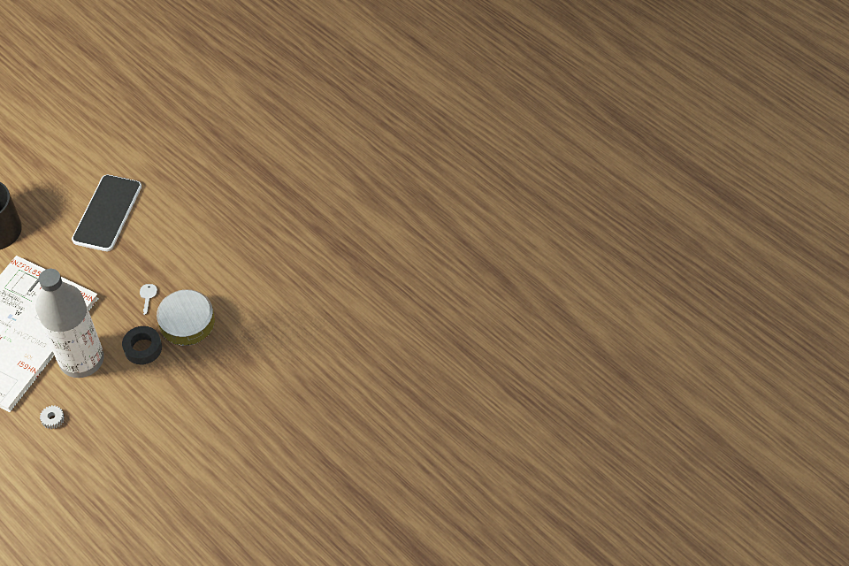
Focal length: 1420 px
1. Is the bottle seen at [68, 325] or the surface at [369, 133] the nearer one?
The bottle seen at [68, 325].
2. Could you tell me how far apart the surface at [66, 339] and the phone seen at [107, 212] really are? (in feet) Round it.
Approximately 1 ft.
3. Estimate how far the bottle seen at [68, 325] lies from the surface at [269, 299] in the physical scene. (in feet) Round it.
Approximately 1 ft.
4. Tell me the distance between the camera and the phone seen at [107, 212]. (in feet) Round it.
Approximately 8 ft.
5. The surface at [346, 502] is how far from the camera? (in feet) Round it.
Approximately 7 ft.
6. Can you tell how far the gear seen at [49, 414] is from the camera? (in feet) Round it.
Approximately 7 ft.
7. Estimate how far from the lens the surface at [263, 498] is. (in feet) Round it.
Approximately 7 ft.
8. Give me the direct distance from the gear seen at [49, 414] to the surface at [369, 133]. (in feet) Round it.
Approximately 2 ft.
